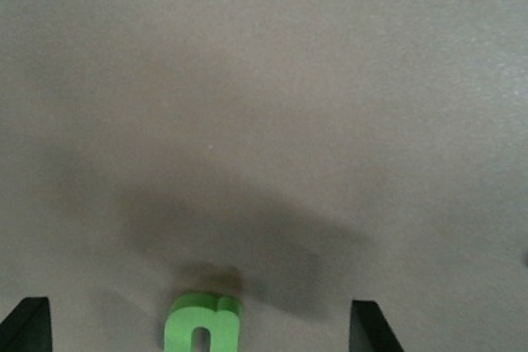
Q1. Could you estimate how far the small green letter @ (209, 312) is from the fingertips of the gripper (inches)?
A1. 0.4

